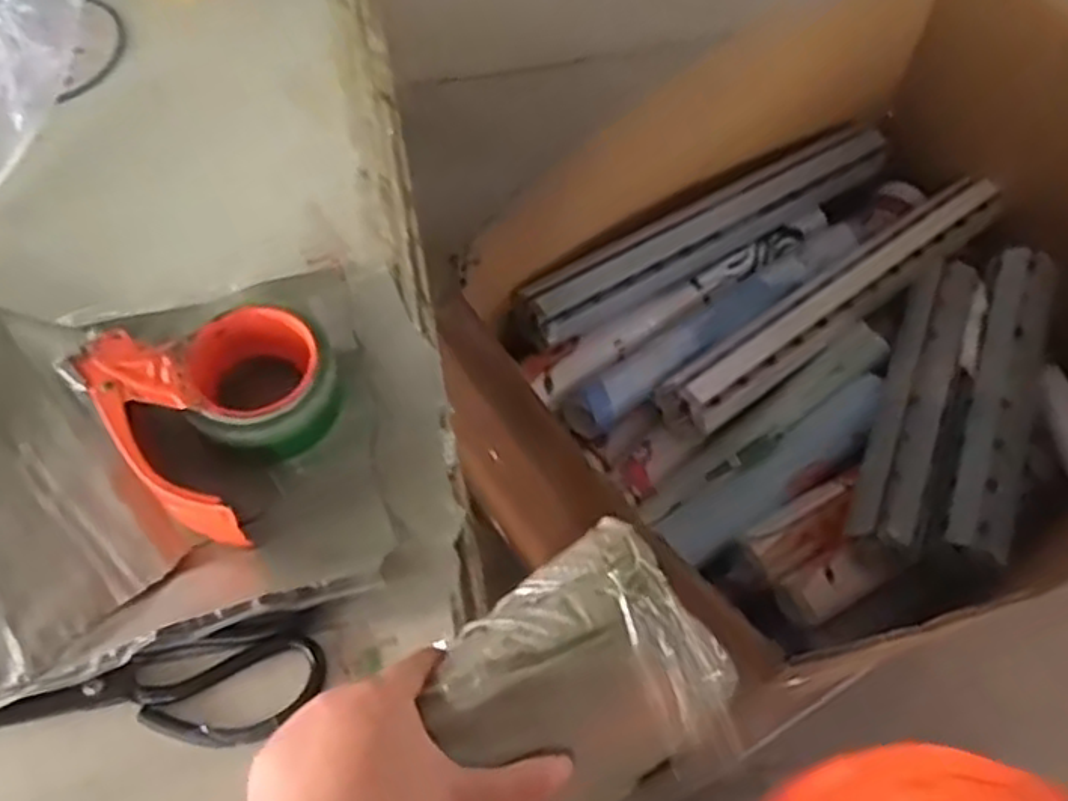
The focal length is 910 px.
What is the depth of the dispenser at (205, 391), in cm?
55.6
